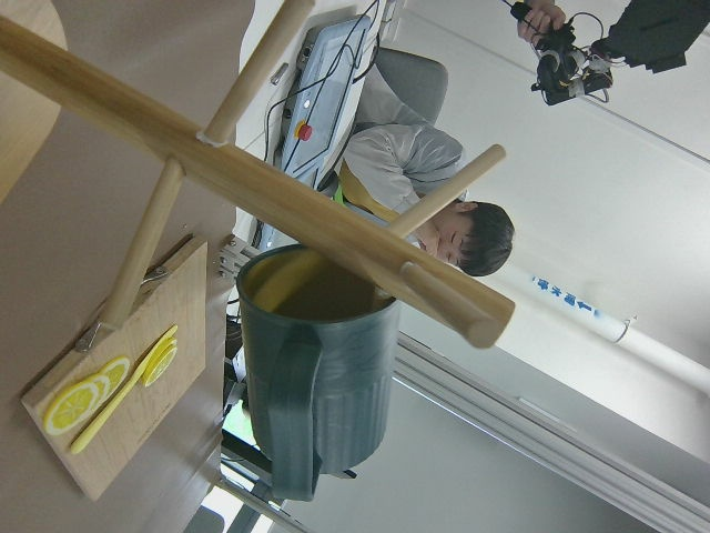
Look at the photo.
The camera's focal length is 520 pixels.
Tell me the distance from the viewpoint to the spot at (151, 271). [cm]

54.3 cm

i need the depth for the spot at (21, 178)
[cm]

32.3 cm

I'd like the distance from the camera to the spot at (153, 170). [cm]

45.2 cm

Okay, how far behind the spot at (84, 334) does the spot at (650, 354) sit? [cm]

211.5 cm

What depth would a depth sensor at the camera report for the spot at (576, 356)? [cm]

267.3 cm

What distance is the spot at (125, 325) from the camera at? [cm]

51.8 cm

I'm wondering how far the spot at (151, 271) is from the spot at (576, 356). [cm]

256.7 cm

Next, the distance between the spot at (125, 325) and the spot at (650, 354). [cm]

272.5 cm

